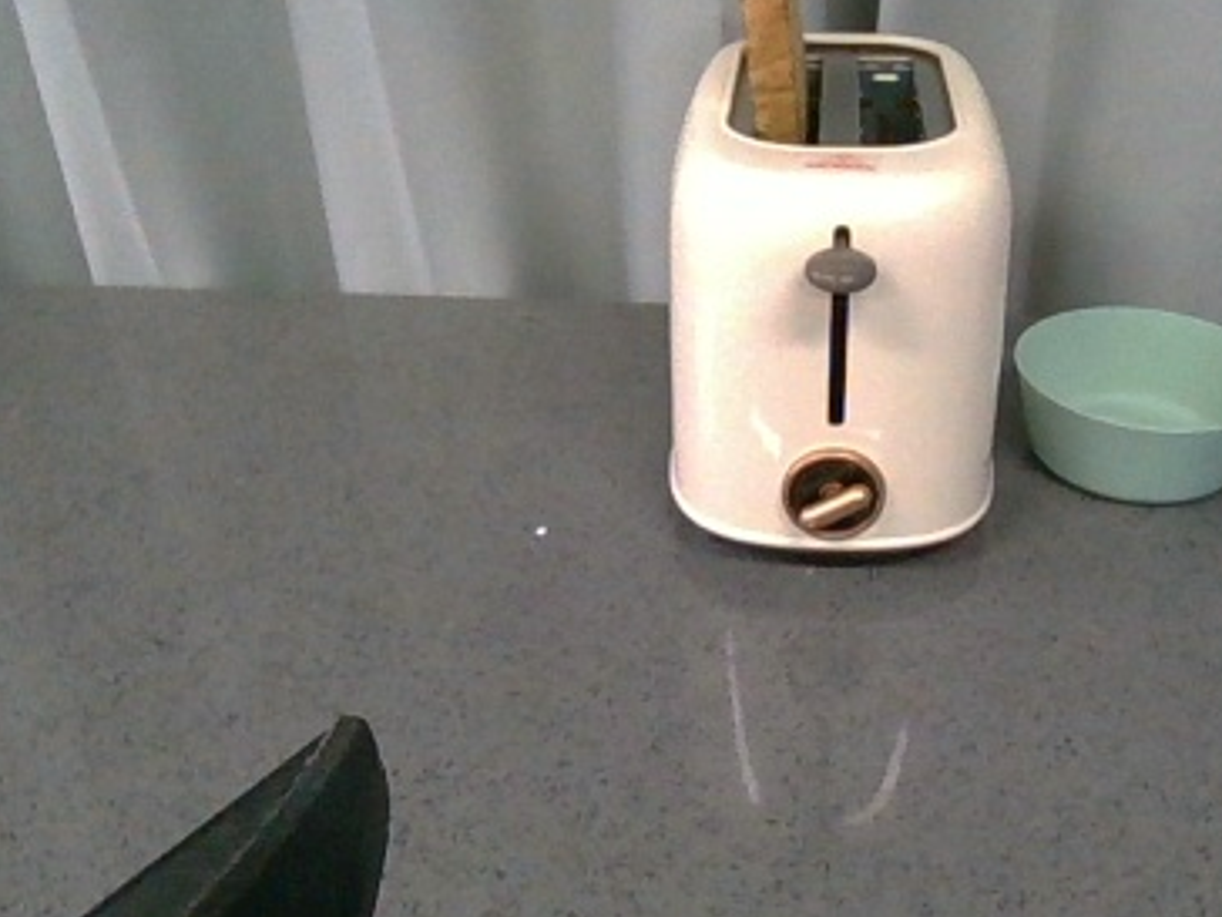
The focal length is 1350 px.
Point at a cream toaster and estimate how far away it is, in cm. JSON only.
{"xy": [837, 263], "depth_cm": 45.6}
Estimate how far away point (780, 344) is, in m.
0.49
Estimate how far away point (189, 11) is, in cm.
71.2
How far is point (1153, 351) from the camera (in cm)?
66.6
